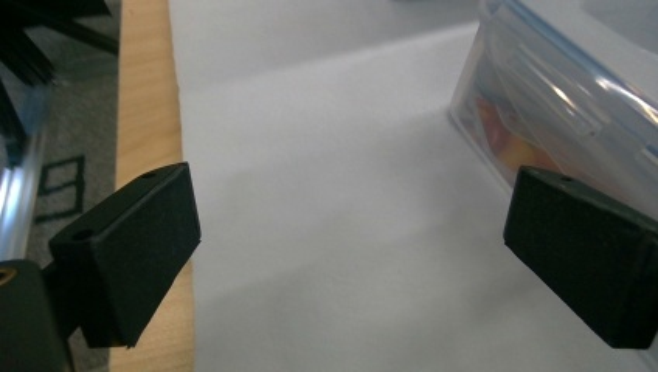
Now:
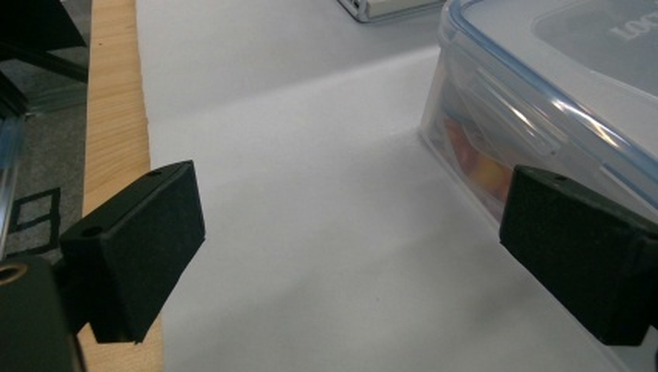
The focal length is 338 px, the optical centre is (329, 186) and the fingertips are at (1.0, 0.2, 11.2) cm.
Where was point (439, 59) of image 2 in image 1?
[477, 35]
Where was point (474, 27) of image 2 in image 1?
[519, 2]
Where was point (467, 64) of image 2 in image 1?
[509, 40]
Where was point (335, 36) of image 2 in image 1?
[367, 11]
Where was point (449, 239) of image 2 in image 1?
[462, 226]
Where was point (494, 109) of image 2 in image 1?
[533, 87]
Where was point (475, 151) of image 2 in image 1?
[507, 131]
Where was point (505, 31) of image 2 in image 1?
[551, 7]
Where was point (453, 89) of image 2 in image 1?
[490, 66]
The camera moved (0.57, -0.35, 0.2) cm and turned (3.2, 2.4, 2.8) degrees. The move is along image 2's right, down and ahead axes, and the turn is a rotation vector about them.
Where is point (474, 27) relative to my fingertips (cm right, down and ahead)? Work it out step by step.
Match in image 1: (519, 2)
Lens distortion: small
With the camera's turn undone = (519, 2) rotated by (-3.2, -2.4, -2.8) degrees = (488, 21)
Disparity in x = 488 - 474 = 14 px
Pixels from centre = 488 - 329 = 159 px
Depth = (focal length × move right - pixels from centre × move ahead) / disparity = (338 × 0.57 - 159 × 0.2) / 14 = (192.66 - 31.8) / 14 = 160.86 / 14 = 11.5 cm
Right of the camera = (x - centre x) × depth / focal length = (474 - 329) × 11.5 / 338 = 4.9 cm
Down from the camera = (y - centre y) × depth / focal length = (27 - 186) × 11.5 / 338 = -5.4 cm
Offset = (right, down, depth) - fingertips = (4.9, -5.4, 11.5) - (1.0, 0.2, 11.2) = (3.9, -5.6, 0.3) cm
If I closed now, would that point be between the fingertips? no
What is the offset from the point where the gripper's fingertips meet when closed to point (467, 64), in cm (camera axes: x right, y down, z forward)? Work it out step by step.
Match in image 1: (509, 40)
Lens distortion: small
With the camera's turn undone = (509, 40) rotated by (-3.2, -2.4, -2.8) degrees = (481, 57)
Disparity in x = 481 - 467 = 14 px
Pixels from centre = 481 - 329 = 152 px
Depth = (focal length × move right - pixels from centre × move ahead) / disparity = (338 × 0.57 - 152 × 0.2) / 14 = (192.66 - 30.4) / 14 = 162.26 / 14 = 11.6 cm
Right of the camera = (x - centre x) × depth / focal length = (467 - 329) × 11.6 / 338 = 4.7 cm
Down from the camera = (y - centre y) × depth / focal length = (64 - 186) × 11.6 / 338 = -4.2 cm
Offset = (right, down, depth) - fingertips = (4.7, -4.2, 11.6) - (1.0, 0.2, 11.2) = (3.7, -4.4, 0.4) cm
If I closed now, would that point be between the fingertips? no
